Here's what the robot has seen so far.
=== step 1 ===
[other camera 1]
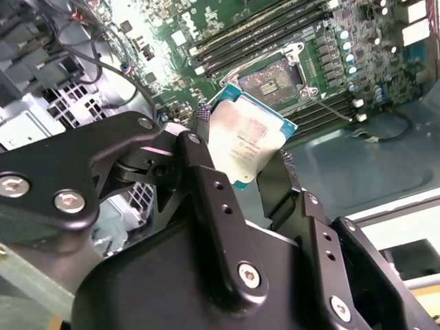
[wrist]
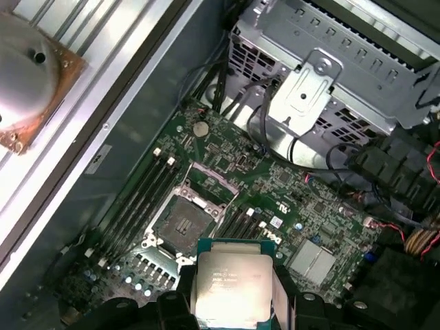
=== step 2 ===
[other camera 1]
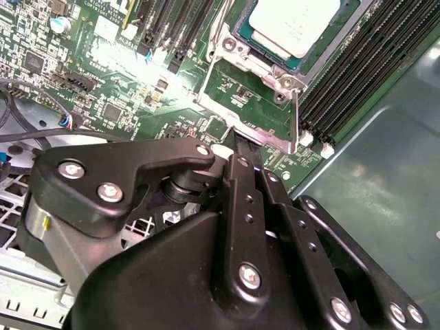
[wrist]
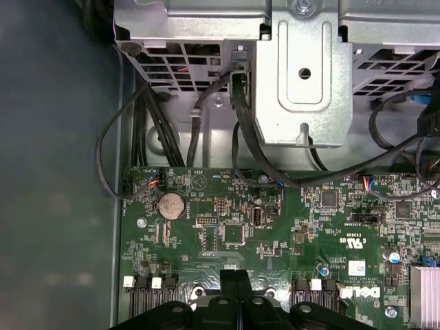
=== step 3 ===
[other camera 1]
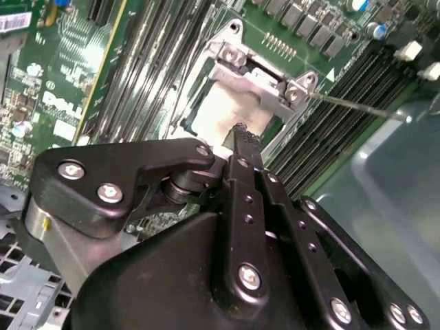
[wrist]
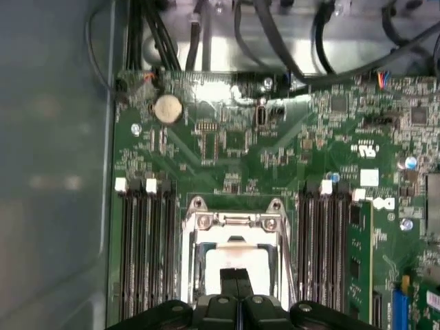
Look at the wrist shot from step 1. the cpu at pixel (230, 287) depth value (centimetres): 15
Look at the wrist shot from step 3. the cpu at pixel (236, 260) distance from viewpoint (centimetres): 18
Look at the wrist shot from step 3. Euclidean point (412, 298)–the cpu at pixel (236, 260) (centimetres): 12
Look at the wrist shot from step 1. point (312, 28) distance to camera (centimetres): 28
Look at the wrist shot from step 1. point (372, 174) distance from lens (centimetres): 28
